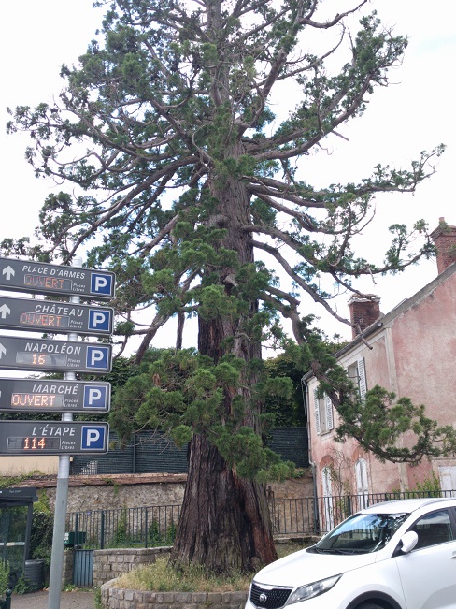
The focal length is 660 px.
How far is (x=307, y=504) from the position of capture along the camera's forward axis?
21.1 metres

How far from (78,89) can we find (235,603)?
978 centimetres

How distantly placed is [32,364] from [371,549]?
4.34 metres

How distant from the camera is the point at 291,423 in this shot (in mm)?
28875

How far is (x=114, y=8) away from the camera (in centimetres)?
1537

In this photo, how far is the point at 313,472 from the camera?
25285 millimetres

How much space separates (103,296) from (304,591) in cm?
422

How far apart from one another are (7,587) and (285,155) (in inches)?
388

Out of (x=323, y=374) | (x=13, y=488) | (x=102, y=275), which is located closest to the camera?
(x=102, y=275)

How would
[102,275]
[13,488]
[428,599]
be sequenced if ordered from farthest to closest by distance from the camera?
[13,488] → [102,275] → [428,599]

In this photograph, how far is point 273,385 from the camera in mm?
10781

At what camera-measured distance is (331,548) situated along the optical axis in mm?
8008

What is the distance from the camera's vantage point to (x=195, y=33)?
1586cm

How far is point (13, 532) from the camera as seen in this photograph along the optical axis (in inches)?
718

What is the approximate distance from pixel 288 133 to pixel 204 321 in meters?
4.90

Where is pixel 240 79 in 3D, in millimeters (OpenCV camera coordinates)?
(256, -4609, 13232)

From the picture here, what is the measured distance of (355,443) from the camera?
67.6ft

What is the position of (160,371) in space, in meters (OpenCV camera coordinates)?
(-1.01, 1.00, 10.00)

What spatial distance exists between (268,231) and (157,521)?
377 inches

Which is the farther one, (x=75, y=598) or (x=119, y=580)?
(x=75, y=598)

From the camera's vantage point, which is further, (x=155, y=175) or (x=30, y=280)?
(x=155, y=175)

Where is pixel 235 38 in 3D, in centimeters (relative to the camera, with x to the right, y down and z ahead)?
(17, -659, 1594)

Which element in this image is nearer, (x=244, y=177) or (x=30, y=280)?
(x=30, y=280)
